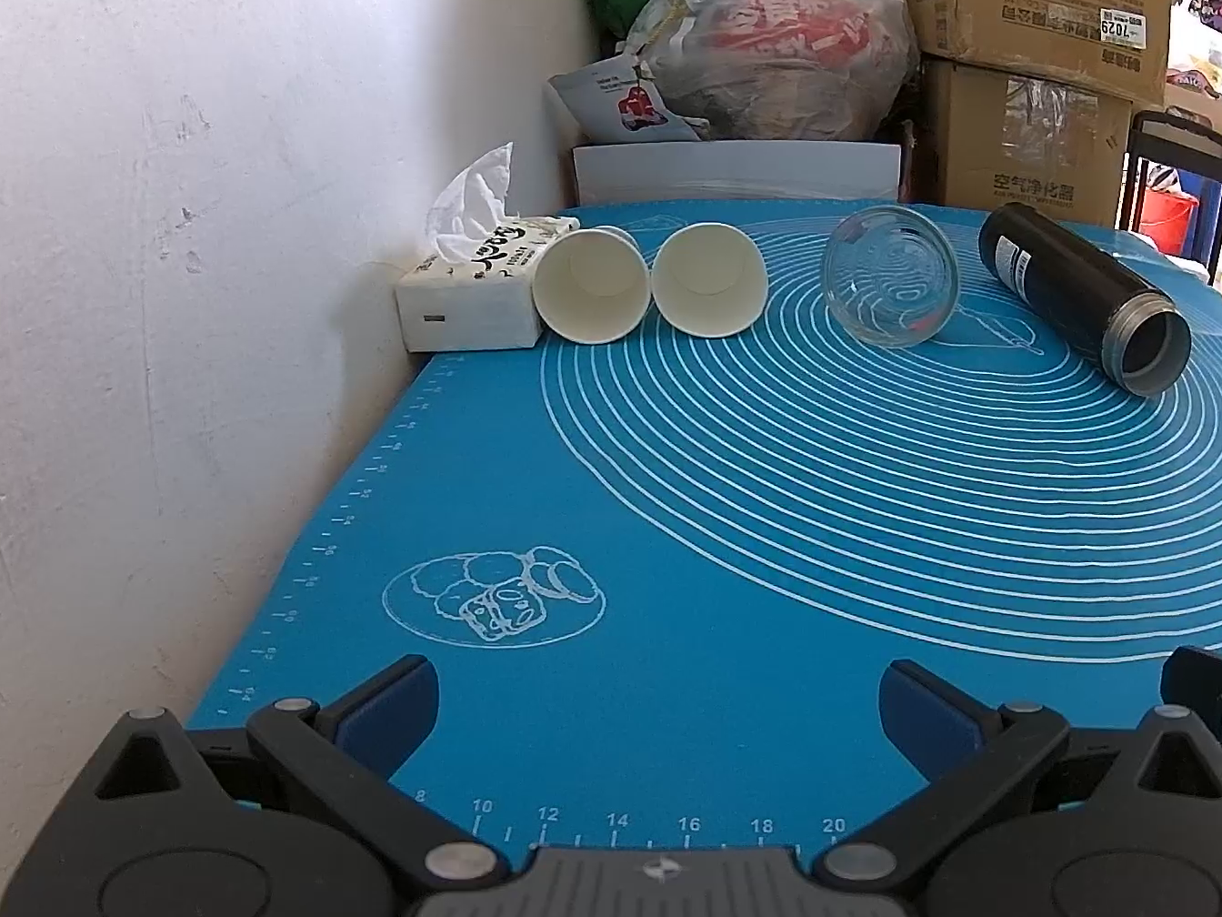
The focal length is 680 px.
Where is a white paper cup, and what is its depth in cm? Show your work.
Position in the image: (710, 279)
Endpoints: (652, 280), (767, 280)
Apparent size = 767 - 652 = 115 px
True size: about 6.8 cm
Distance from the camera = focal length * true size / apparent size = 680 * 6.8 / 115 = 40.2 cm
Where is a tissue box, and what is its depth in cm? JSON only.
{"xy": [478, 304], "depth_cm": 38.6}
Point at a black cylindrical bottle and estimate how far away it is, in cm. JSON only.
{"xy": [1115, 317], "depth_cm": 30.8}
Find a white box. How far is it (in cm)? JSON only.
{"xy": [629, 173], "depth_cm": 69.4}
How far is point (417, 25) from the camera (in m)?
0.36
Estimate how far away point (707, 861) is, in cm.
6.1
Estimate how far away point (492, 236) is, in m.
0.41
